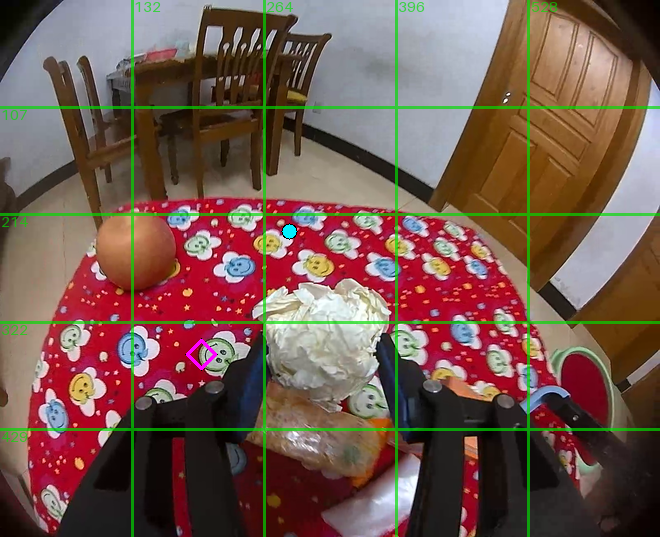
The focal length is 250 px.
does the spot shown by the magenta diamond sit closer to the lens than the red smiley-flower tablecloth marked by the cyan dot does Yes.
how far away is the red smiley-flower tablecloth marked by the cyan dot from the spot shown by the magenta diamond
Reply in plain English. Approximately 154 mm.
